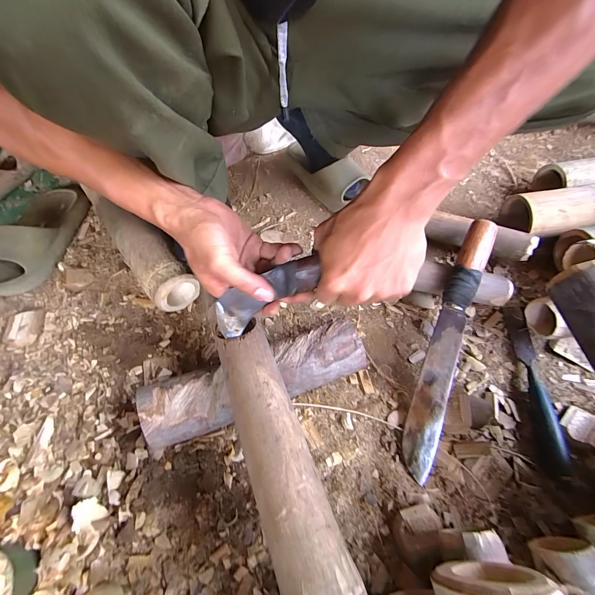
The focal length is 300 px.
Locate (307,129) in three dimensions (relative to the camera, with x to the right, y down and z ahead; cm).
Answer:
(1.7, -28.8, 51.6)

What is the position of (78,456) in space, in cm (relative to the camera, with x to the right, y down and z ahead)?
(-26.1, 19.0, 36.0)

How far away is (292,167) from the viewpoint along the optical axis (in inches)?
24.16

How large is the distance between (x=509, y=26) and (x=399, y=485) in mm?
406

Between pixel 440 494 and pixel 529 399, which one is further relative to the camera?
pixel 529 399

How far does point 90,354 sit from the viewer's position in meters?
0.428

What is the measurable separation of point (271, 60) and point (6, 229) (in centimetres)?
49.3

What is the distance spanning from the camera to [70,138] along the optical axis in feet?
0.842

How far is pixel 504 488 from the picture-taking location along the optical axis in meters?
0.338

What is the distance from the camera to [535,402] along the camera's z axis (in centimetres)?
38.7

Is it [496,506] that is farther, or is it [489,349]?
[489,349]

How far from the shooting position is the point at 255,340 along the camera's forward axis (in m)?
0.340

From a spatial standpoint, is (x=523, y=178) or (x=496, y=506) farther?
(x=523, y=178)

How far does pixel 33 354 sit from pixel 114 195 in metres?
0.315

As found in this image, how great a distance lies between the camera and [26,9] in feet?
0.387

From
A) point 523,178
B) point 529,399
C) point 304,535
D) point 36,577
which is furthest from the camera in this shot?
point 523,178

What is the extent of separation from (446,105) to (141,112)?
20.1 cm

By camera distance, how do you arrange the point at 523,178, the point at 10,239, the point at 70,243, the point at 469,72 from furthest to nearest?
the point at 523,178, the point at 70,243, the point at 10,239, the point at 469,72

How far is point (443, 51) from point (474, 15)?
0.124 ft

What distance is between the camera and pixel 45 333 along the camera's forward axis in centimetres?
44.7

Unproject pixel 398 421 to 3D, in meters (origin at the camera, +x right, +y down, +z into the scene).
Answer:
(0.125, 0.153, 0.374)

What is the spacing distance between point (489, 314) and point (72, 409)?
595 mm

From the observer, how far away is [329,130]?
502 mm
